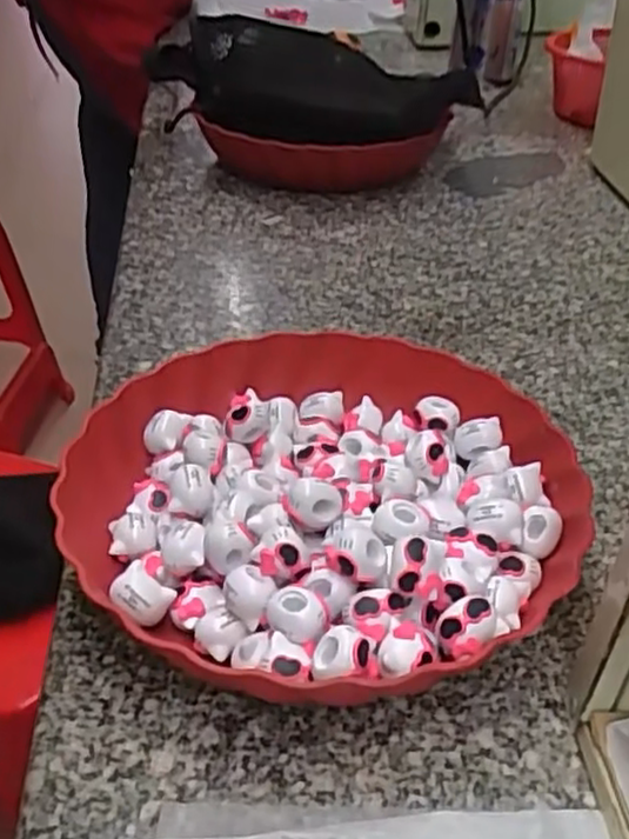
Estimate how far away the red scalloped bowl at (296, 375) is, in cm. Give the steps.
Endpoints: (53, 511), (593, 514)
Real span ≈ 26.6 cm
Span in pixels = √((593 - 53)² + (514 - 511)²) = 540 px
Focal length ≈ 830 px
Depth = focal length · real span / span in pixels = 830 · 26.6 / 540 = 40.9 cm
